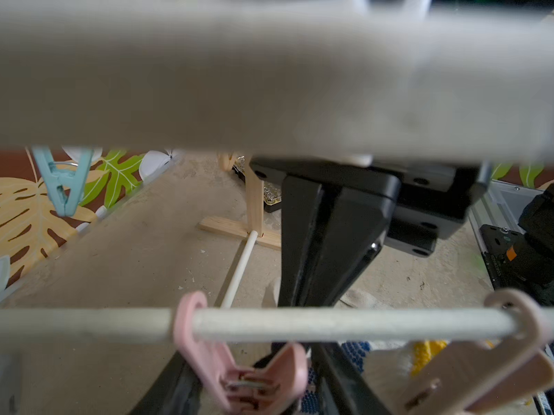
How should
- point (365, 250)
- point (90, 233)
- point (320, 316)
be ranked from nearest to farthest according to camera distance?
point (320, 316) → point (365, 250) → point (90, 233)

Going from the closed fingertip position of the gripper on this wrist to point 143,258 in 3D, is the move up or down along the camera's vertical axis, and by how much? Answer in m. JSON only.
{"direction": "down", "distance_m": 0.034}

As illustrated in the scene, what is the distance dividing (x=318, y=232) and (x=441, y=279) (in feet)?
1.345

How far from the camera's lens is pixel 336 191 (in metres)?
0.108

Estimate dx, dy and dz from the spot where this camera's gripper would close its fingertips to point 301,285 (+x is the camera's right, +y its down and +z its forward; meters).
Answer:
(0.017, -0.016, 0.013)

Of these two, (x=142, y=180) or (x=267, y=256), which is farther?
(x=142, y=180)

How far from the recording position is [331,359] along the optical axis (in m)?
0.075

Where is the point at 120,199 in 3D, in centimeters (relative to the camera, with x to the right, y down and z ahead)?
(-36.6, -1.7, 51.7)

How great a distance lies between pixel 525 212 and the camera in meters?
0.381

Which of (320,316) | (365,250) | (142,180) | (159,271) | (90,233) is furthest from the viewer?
(142,180)

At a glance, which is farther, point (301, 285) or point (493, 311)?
point (301, 285)

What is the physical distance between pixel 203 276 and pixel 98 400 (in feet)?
0.587

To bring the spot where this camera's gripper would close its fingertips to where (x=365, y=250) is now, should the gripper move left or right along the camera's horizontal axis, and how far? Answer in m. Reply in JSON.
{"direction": "right", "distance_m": 0.043}

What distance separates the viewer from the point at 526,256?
395 mm

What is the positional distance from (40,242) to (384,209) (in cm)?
54.9

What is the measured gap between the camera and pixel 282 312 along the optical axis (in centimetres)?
6.5

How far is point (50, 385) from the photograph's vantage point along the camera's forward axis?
0.849ft

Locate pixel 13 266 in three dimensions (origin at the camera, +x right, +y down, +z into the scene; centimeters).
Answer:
(-43.7, 9.2, 35.6)

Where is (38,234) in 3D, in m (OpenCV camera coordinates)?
(-0.418, 0.044, 0.379)

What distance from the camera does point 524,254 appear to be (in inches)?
15.64

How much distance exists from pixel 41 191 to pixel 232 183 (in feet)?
1.153

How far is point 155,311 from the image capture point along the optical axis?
0.061m

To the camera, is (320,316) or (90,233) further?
(90,233)

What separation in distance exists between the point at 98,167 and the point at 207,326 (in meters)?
0.538

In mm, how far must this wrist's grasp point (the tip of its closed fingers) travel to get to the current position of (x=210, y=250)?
340

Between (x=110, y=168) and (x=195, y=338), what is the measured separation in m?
0.554

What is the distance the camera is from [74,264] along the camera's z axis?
37.2cm
